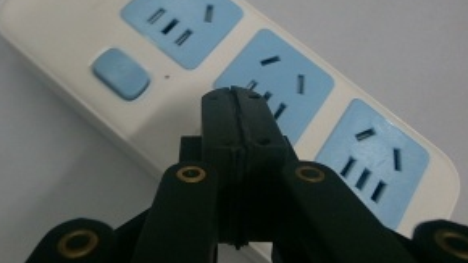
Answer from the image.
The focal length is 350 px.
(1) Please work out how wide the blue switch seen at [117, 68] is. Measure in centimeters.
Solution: Approximately 1.3 cm.
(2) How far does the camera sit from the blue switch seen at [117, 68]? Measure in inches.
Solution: Approximately 4.6 in.
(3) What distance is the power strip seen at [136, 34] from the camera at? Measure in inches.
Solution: Approximately 4.8 in.
